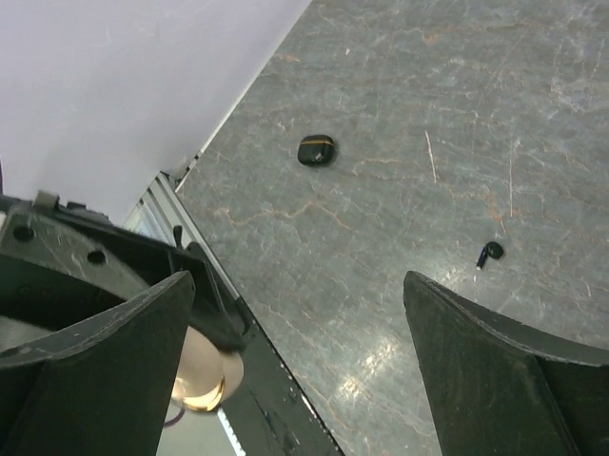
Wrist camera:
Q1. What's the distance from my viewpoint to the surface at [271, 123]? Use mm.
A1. 609 millimeters

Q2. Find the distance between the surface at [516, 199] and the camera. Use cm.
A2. 37.3 centimeters

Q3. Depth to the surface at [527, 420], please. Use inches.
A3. 2.7 inches

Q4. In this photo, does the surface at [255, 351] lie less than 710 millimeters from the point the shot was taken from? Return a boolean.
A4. True

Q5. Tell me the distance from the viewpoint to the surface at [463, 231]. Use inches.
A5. 15.5 inches

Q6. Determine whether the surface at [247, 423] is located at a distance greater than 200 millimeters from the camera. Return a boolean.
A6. True

